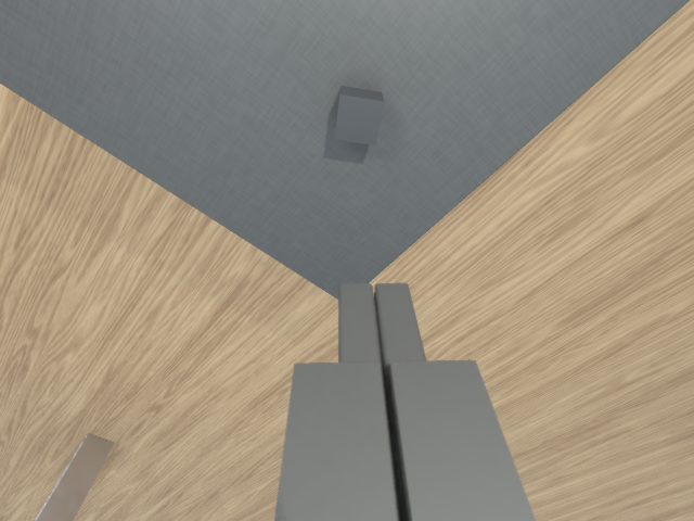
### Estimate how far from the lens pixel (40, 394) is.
6.2 ft

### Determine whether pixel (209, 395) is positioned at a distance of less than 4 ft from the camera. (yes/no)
no

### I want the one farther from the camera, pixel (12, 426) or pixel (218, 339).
pixel (12, 426)

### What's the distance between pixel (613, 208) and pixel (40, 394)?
8.7 ft

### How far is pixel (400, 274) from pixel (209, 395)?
3.9 ft

